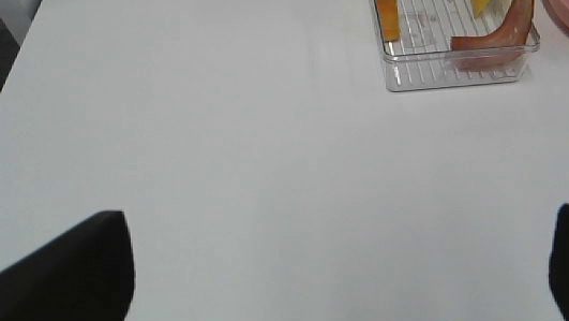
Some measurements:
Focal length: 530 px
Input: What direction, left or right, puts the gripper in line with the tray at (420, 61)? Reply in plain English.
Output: Aligning the TCP with the tray at (420, 61) requires a shift to the right.
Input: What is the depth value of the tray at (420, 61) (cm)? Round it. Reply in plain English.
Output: From where the picture was taken, the tray at (420, 61) is about 44cm away.
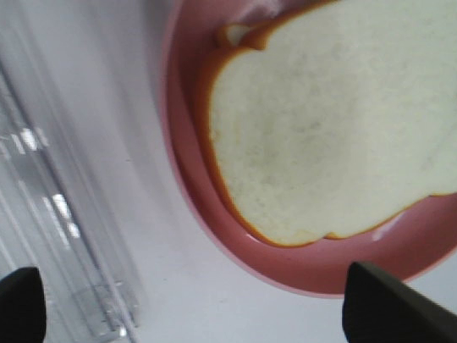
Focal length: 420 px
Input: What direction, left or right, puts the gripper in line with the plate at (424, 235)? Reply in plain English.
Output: Aligning the TCP with the plate requires a shift to the right.
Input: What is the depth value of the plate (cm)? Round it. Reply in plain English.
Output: From where the picture was taken, the plate is about 25cm away.
